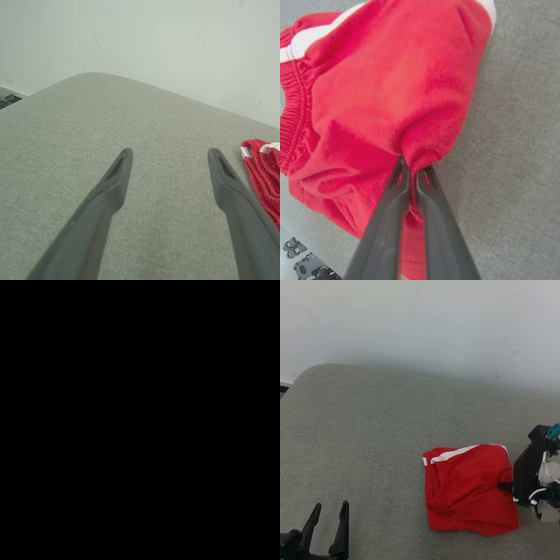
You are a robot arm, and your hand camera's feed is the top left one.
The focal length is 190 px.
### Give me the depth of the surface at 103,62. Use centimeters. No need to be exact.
Around 64 cm.

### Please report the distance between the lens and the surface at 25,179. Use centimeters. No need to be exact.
The surface at 25,179 sits about 20 cm away.

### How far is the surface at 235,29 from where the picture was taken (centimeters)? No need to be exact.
Looks like 47 cm.

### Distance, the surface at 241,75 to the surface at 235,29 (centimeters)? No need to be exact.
My estimate is 13 cm.

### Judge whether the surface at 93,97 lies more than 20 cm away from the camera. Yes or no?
Yes

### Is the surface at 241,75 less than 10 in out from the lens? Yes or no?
No

